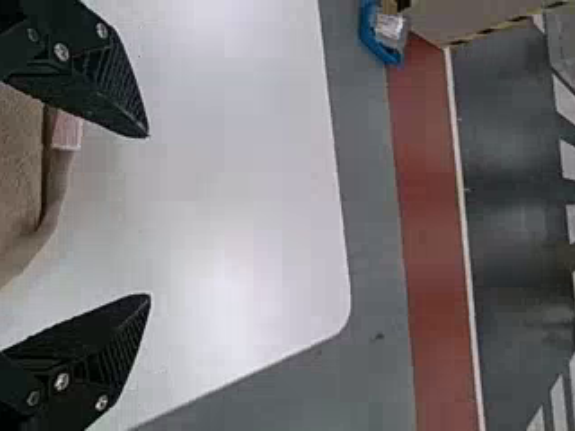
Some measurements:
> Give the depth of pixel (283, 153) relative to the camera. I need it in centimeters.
~41 centimetres
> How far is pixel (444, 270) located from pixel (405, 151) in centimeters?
~83 centimetres
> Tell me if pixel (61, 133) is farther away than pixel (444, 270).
no
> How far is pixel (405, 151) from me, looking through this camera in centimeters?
~222 centimetres
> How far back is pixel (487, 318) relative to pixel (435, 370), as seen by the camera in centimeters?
~65 centimetres
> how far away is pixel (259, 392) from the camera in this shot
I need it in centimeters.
~139 centimetres
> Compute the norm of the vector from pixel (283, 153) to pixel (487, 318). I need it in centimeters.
~308 centimetres
